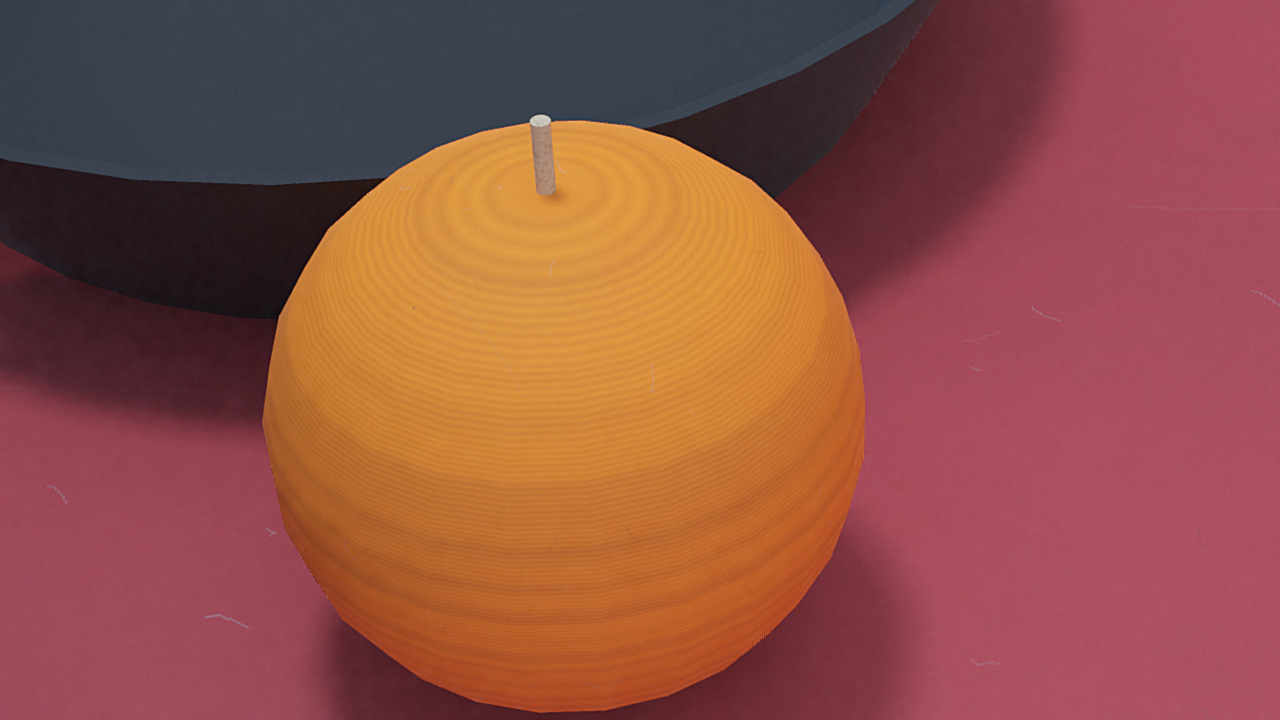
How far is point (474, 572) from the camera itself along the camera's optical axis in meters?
0.28

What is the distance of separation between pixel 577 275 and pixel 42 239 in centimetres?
14.1

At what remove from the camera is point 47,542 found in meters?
0.35

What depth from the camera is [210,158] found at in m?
0.42

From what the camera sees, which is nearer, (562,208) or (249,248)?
(562,208)

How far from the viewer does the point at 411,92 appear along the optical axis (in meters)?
0.44

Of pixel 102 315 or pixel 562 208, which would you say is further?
pixel 102 315

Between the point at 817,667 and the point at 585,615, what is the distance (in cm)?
5.5

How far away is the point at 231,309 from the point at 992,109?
0.471ft

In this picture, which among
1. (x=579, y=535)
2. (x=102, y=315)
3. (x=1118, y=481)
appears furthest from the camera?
(x=102, y=315)

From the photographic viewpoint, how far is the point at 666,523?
0.915 feet

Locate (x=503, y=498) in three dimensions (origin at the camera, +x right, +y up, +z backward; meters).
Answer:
(-0.016, -0.016, -0.276)

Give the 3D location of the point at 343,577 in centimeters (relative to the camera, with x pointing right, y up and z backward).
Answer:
(-3.7, -2.7, -29.4)

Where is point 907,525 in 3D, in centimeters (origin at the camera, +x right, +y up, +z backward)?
(4.0, -2.4, -34.8)

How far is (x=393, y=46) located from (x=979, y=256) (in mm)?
125

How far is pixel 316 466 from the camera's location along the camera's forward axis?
28.9 centimetres

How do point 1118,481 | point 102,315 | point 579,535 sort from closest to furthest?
point 579,535
point 1118,481
point 102,315

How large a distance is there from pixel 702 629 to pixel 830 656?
0.142ft

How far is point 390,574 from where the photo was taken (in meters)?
0.29

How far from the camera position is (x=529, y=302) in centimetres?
27.9

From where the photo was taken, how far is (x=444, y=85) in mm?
439
